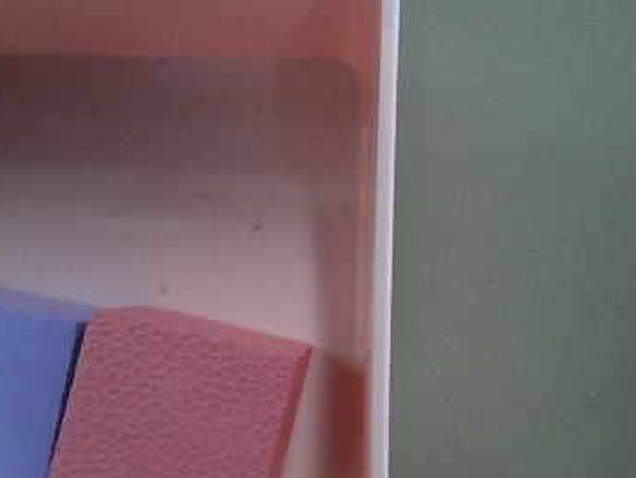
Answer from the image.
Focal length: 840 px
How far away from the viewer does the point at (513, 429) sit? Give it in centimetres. The point at (513, 429) sits about 29.8 centimetres away.
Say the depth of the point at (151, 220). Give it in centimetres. The camera is 30.9 centimetres from the point at (151, 220).
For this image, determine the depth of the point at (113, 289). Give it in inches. About 12.1 inches.
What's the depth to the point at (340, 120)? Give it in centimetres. About 30.7 centimetres.
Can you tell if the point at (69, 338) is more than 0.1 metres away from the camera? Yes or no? yes
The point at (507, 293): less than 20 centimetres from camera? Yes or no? no
